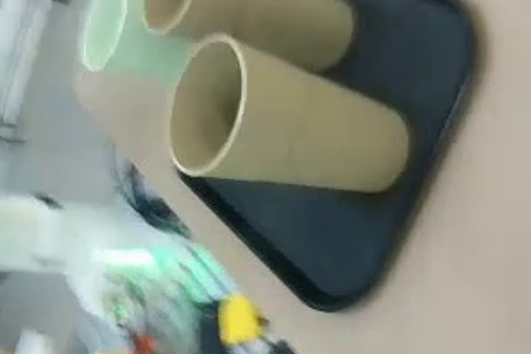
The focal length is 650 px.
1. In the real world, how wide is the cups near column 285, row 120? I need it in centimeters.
Just about 7.3 centimeters.
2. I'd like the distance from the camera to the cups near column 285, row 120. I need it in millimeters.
About 374 millimeters from the camera.
